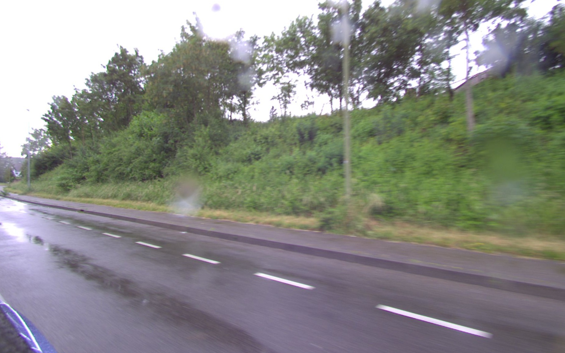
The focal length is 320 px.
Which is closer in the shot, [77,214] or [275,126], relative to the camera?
[77,214]

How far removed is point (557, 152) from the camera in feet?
23.9

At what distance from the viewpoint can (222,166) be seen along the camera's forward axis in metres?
14.9

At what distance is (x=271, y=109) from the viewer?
2217 centimetres

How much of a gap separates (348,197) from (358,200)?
0.29 meters

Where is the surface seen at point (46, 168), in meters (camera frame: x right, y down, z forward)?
(-32.98, -1.13, 44.11)

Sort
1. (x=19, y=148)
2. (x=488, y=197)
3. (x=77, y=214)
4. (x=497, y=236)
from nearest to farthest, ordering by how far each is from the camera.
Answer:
(x=497, y=236) → (x=488, y=197) → (x=77, y=214) → (x=19, y=148)

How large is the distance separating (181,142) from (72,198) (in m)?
9.88

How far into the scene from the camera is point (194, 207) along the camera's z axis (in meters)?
12.5

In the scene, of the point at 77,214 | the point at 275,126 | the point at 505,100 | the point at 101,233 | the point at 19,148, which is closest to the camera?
the point at 505,100

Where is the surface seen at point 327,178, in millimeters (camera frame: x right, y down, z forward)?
(1442, 69, 10314)

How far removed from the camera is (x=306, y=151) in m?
13.3

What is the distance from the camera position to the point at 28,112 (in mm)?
31312

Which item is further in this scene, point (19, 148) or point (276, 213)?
point (19, 148)

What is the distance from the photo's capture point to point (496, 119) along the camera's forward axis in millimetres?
9681

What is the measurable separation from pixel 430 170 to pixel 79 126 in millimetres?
37537

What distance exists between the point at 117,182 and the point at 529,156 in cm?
2011

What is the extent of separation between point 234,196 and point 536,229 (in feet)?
28.1

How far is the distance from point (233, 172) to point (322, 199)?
6.48 metres

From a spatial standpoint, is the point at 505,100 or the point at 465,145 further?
the point at 505,100

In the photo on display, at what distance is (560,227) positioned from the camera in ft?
19.3

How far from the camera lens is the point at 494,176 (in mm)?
7523

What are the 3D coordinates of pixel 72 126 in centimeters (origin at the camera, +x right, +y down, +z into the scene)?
(-2345, -539, 3516)
